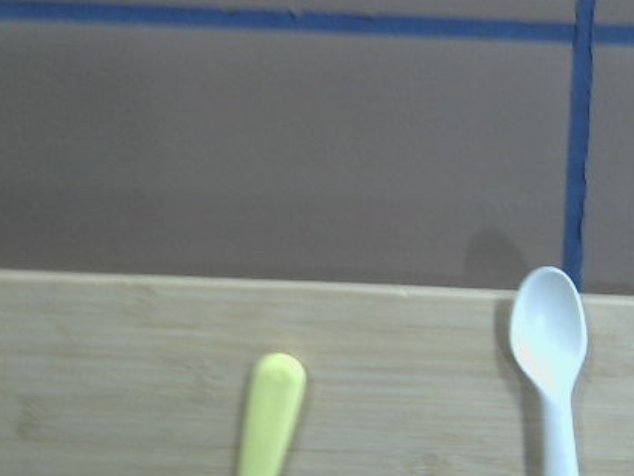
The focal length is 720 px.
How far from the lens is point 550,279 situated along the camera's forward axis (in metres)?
0.307

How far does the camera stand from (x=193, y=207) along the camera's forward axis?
333 mm

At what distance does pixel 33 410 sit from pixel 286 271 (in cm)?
12.7

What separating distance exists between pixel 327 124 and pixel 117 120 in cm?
9.6

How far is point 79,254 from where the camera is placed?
1.098ft

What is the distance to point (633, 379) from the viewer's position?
1.038 feet

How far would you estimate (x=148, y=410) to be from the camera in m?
0.321

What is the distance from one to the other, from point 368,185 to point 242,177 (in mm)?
59

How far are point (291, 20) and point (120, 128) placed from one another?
9.3 cm

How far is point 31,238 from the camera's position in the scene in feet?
1.098

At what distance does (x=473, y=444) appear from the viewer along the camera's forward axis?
0.318 meters

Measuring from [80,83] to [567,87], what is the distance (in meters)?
0.224

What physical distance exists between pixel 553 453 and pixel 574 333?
0.176 ft

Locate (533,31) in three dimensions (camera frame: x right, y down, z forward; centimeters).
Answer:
(10.0, -9.5, 32.7)

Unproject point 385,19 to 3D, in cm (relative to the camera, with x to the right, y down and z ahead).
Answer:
(3.2, -10.1, 32.8)

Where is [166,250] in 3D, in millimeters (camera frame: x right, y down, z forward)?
(-69, 6, 334)

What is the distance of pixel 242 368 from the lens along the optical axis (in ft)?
1.048

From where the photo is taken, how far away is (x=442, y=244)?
1.087 ft
